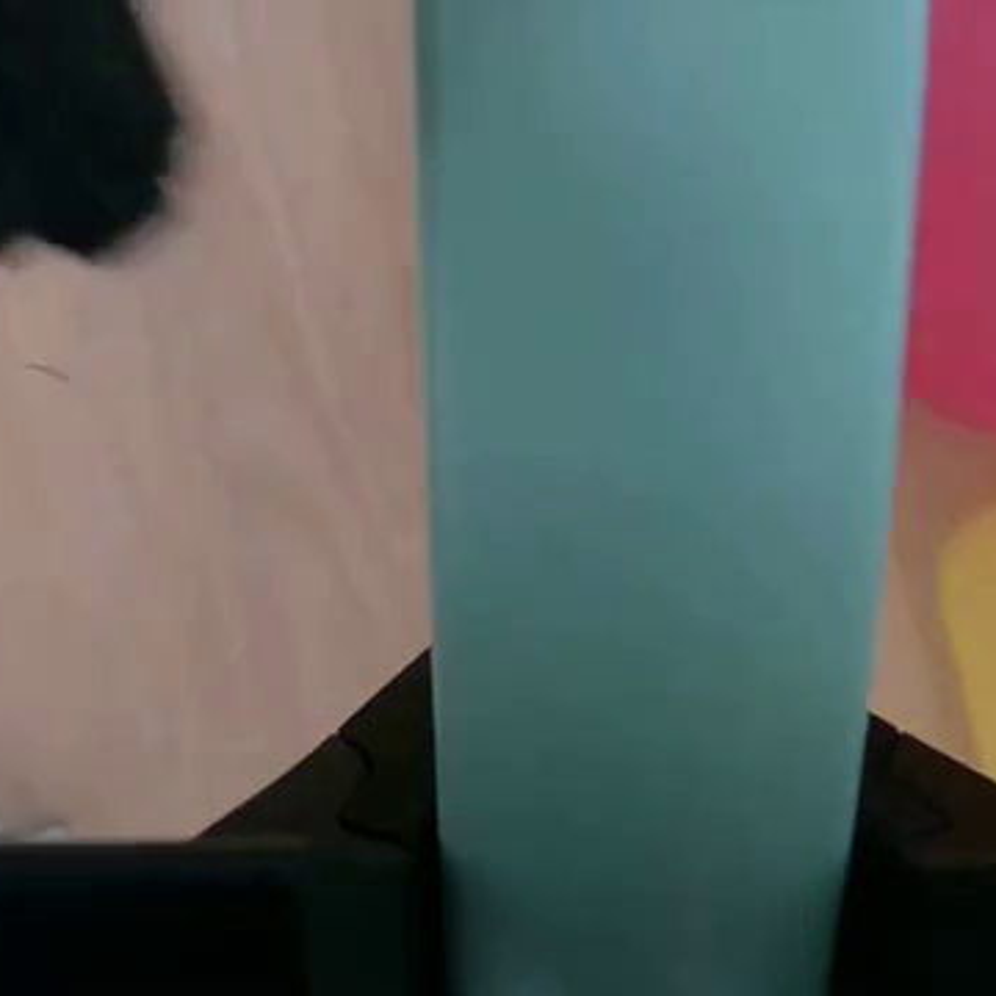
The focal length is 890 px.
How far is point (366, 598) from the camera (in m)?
0.206
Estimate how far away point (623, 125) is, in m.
0.048
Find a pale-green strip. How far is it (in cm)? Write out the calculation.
Location: (670, 139)
Edges: (432, 498), (886, 498)
Size in pixels = 886 - 432 = 454 px
Physical size ≈ 2.6 cm
Distance = focal length · physical size / size in pixels = 890 · 2.6 / 454 = 5.1 cm
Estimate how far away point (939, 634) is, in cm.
19.6
